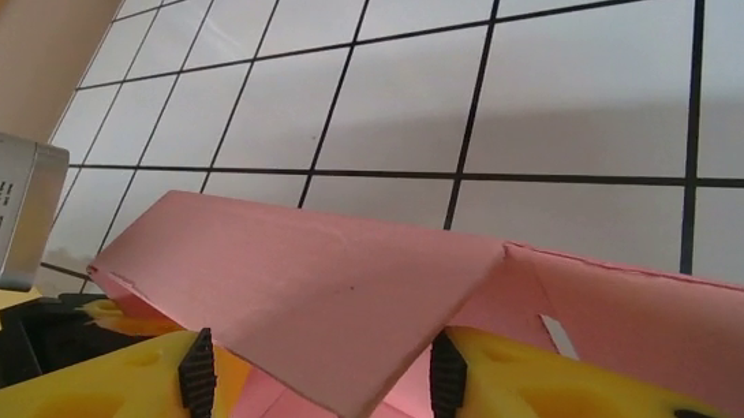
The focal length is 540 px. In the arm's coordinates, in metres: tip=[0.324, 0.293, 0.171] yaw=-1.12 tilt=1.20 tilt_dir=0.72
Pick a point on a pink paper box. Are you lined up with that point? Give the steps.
Pink paper box: at (332, 302)
Going straight down, the gripper lands at: (324, 359)
Offset right in the image: about -0.002 m
Offset up in the image: about 0.013 m
Image right, in the arm's axes = (cos(yaw), sin(yaw)) = (cos(-1.12), sin(-1.12)) = (0.436, -0.900)
Image up, in the arm's axes = (-sin(yaw), cos(yaw)) = (0.900, 0.436)
Move = offset right * image right + offset up * image up = -0.002 * (0.436, -0.900) + 0.013 * (0.900, 0.436) = (0.011, 0.007) m
Goal = tip + move = (0.324, 0.293) + (0.011, 0.007) = (0.335, 0.300) m
Length of the move = sqrt(0.011^2 + 0.007^2) = 0.013 m
Lined up (within 0.02 m)? 0.013 < 0.02, so yes
